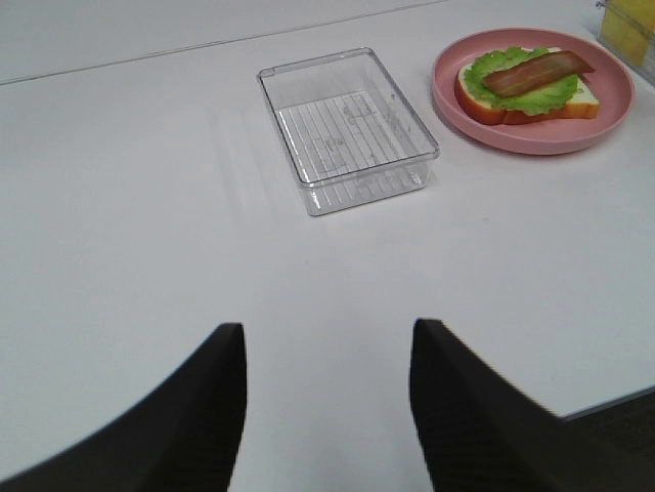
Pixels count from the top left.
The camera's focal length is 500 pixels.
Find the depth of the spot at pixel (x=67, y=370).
38.7 centimeters.
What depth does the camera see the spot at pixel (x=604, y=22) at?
62.8 centimeters.
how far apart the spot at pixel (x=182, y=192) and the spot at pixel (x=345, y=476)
30.5 centimeters.
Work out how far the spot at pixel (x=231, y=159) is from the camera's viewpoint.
53.5 centimeters.
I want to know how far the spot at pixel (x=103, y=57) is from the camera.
67.6 centimeters.
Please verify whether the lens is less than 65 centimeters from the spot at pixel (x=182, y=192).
Yes.
